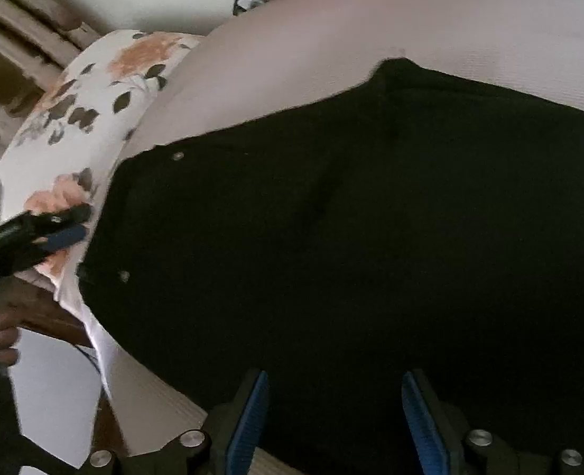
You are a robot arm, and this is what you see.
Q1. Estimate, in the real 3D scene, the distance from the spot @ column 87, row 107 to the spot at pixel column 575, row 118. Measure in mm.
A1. 764 millimeters

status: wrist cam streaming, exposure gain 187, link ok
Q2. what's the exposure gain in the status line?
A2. Exposure gain is 187.

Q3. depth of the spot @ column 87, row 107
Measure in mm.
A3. 556 millimeters

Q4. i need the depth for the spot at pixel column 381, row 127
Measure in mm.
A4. 179 millimeters

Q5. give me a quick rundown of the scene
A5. A large dark piece of fabric is spread over a pale pinkish surface. Material with a flower and leaf print shows at the upper left. Dark gripper-like parts poke in at the left edge and along the bottom.

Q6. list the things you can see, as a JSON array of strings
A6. ["black fabric", "pale pinkish surface", "floral print material", "dark gripper parts"]

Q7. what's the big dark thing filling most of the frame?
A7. It's a piece of black fabric, possibly a garment, spread out over a pale surface.

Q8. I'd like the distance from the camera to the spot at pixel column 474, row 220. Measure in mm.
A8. 130 millimeters

